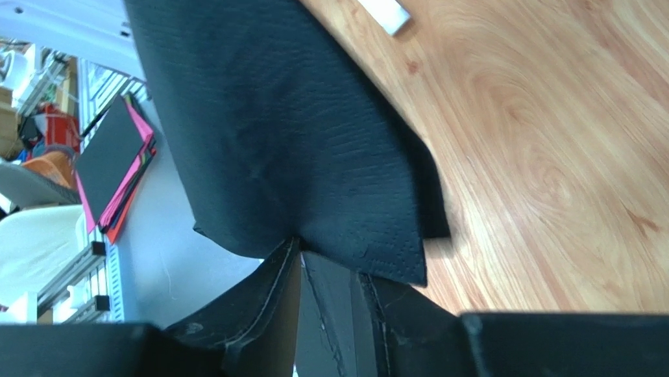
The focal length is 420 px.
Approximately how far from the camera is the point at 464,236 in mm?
392

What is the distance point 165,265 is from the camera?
670mm

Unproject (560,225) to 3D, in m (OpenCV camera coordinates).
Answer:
(0.186, 0.031, 0.345)

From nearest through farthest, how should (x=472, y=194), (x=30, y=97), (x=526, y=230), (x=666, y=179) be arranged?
(x=666, y=179)
(x=526, y=230)
(x=472, y=194)
(x=30, y=97)

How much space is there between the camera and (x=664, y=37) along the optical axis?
33.2 centimetres

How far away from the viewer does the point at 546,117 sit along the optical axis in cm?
37.1

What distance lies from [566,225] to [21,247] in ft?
5.024

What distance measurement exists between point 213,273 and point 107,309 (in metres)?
0.301

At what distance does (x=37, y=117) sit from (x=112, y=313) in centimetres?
316.1

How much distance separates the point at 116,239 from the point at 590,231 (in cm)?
76.7

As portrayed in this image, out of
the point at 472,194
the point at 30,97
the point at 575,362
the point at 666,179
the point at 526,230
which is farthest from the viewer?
the point at 30,97

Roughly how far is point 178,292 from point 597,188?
0.562 m

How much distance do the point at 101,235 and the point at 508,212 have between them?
74.8cm

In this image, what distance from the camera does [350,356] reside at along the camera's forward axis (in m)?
0.429

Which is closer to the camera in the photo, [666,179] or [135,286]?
[666,179]

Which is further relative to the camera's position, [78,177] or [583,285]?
[78,177]

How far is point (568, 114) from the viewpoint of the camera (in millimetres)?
361

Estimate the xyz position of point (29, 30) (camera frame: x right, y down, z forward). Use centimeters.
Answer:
(-28.2, -14.6, 38.0)

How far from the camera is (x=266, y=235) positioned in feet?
0.503

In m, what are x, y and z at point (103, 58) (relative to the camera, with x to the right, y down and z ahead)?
(-0.240, -0.134, 0.429)

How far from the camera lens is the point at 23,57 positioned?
1.215 m

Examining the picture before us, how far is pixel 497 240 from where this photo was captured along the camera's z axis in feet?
1.224

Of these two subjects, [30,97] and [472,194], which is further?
[30,97]
